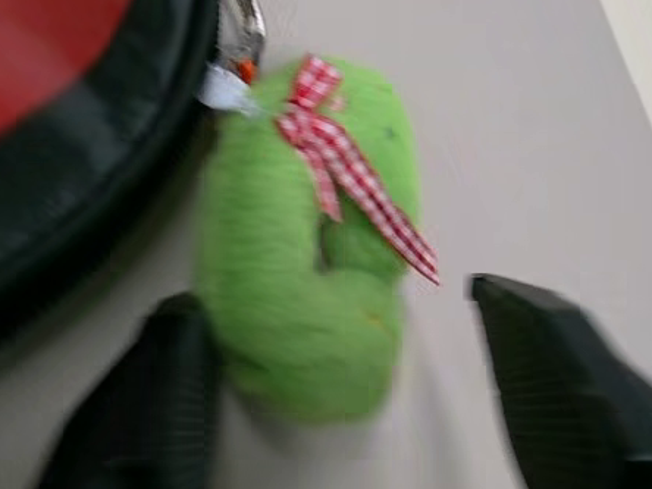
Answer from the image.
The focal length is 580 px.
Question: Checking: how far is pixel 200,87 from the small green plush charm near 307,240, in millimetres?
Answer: Around 40 millimetres

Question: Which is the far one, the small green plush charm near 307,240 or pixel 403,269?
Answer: Pixel 403,269

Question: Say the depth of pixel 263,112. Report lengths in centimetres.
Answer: Around 10.1 centimetres

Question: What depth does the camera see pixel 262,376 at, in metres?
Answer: Around 0.090 metres

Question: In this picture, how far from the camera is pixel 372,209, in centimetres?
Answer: Around 10.4 centimetres

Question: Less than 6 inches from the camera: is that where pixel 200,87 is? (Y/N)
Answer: Y

